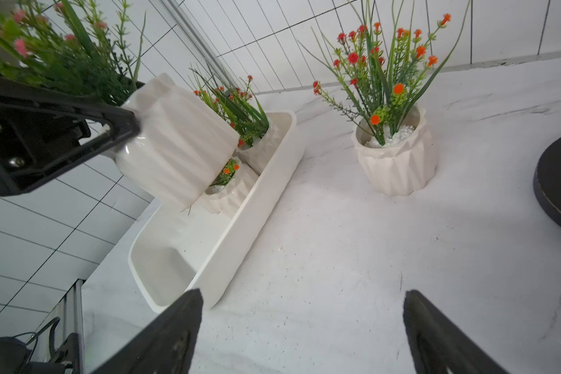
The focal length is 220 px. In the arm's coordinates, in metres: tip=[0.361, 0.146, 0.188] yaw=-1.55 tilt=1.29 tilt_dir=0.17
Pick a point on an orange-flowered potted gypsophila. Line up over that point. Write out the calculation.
Orange-flowered potted gypsophila: at (384, 81)
Going straight down, the gripper lands at: (386, 363)
Gap right in the picture: about 0.076 m
Gap up in the picture: about 0.182 m
Picture right, in the arm's axes = (cos(yaw), sin(yaw)) = (cos(-1.55), sin(-1.55)) = (0.021, -1.000)
Picture up, in the arm's axes = (-sin(yaw), cos(yaw)) = (1.000, 0.021)
Move = gap right * picture right + gap up * picture up = 0.076 * (0.021, -1.000) + 0.182 * (1.000, 0.021) = (0.184, -0.072) m
Target = tip + move = (0.361, 0.146) + (0.184, -0.072) = (0.545, 0.074) m
Length of the move = sqrt(0.184^2 + (-0.072)^2) = 0.198 m
Lined up to begin with (within 0.02 m)? 0.198 >= 0.02, so no
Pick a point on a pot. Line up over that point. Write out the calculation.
Pot: at (400, 167)
Going straight down, the gripper lands at: (386, 363)
Gap right in the picture: about 0.067 m
Gap up in the picture: about 0.151 m
Picture right, in the arm's axes = (cos(yaw), sin(yaw)) = (cos(-1.55), sin(-1.55)) = (0.021, -1.000)
Picture up, in the arm's axes = (-sin(yaw), cos(yaw)) = (1.000, 0.021)
Move = gap right * picture right + gap up * picture up = 0.067 * (0.021, -1.000) + 0.151 * (1.000, 0.021) = (0.152, -0.064) m
Target = tip + move = (0.361, 0.146) + (0.152, -0.064) = (0.513, 0.082) m
Length of the move = sqrt(0.152^2 + (-0.064)^2) = 0.165 m
Lined up to begin with (within 0.02 m)? 0.165 >= 0.02, so no
